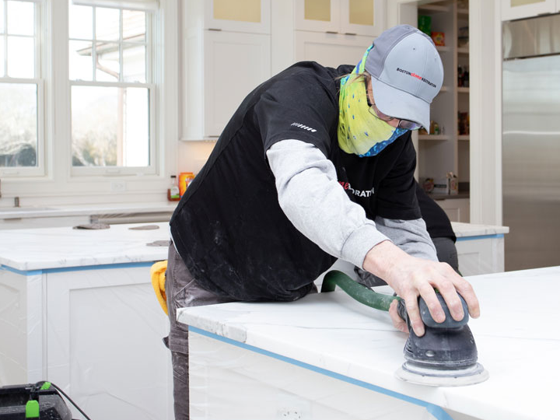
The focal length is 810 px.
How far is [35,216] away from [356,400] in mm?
3804

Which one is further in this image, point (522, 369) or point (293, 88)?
point (293, 88)

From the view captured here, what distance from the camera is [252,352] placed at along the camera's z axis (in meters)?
1.37

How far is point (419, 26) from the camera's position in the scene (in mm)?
6031

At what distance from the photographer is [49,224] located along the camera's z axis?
4.69 metres

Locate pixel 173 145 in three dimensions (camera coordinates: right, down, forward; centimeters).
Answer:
(-72, -44, 558)

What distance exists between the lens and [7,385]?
246 centimetres

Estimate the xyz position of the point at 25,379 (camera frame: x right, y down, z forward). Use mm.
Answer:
(-750, 500, 2504)

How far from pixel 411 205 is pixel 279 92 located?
449 mm

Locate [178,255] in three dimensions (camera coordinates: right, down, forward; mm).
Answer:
(-209, 93, 1715)

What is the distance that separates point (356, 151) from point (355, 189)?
0.41ft

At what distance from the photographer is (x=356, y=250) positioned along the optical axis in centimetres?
117

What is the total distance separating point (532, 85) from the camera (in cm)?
467

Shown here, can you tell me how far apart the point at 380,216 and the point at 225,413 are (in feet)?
1.68

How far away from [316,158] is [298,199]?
0.08 meters

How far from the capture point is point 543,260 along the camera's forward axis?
4.72 metres

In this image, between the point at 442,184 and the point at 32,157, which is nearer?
the point at 32,157

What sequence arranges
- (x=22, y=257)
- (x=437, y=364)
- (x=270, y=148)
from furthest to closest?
(x=22, y=257)
(x=270, y=148)
(x=437, y=364)

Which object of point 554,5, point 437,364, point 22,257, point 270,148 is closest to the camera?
point 437,364

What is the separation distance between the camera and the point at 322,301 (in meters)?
1.59

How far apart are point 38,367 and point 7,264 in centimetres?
32

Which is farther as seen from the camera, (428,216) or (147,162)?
(147,162)

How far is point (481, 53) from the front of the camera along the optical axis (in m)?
5.01
